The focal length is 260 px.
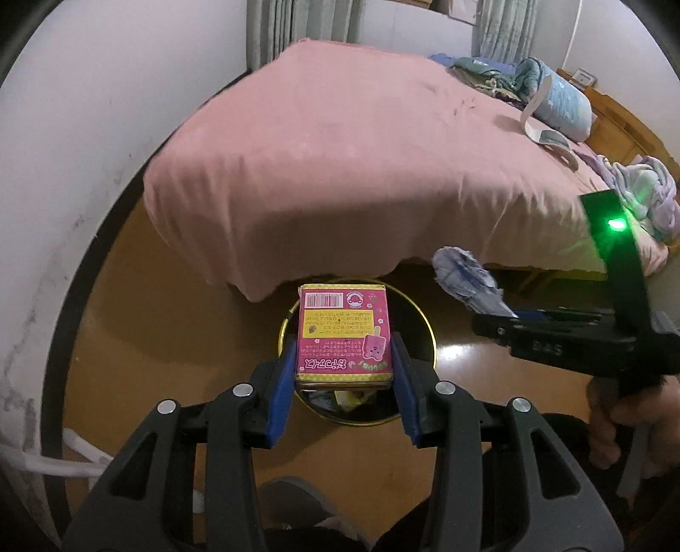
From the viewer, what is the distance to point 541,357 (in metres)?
0.11

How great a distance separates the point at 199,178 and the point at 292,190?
0.15m

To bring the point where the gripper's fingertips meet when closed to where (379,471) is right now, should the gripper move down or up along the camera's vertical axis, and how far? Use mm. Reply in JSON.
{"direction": "down", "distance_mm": 417}

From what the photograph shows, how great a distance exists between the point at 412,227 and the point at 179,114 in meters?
1.47

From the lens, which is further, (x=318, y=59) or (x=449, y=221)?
(x=318, y=59)

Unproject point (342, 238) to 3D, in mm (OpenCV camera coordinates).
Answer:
(4, -58, 398)

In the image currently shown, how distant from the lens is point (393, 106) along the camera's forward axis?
0.58 meters

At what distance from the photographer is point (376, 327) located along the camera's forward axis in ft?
0.40

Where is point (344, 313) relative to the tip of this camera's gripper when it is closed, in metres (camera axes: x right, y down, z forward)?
(0.003, -0.017, -0.004)

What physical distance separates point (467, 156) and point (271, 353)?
2.013 ft

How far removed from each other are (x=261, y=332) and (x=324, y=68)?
3.201 ft

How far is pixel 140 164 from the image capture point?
83.5 cm

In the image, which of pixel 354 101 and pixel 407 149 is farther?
pixel 354 101

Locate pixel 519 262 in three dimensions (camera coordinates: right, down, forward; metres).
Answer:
(0.449, -0.034, 0.542)

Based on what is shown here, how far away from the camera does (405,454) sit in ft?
1.64

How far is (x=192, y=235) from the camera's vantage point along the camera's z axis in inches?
15.45

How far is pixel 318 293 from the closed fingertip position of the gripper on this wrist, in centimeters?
2.8

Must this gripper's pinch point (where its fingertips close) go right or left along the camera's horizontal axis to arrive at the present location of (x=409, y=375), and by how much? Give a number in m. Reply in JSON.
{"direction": "right", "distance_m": 0.025}

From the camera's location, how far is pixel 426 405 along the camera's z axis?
73mm

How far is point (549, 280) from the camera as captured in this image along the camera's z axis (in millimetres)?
678

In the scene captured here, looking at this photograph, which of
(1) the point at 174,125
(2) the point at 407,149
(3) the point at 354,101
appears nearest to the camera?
(2) the point at 407,149

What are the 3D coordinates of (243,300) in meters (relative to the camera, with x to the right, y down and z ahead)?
(-0.263, 0.068, 0.679)

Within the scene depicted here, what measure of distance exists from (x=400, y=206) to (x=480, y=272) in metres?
0.18

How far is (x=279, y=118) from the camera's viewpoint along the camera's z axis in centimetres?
43.7

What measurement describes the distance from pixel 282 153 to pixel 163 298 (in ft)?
1.91

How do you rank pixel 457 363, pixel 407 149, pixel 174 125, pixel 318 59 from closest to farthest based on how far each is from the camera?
1. pixel 407 149
2. pixel 457 363
3. pixel 318 59
4. pixel 174 125

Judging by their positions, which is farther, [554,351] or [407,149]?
[407,149]
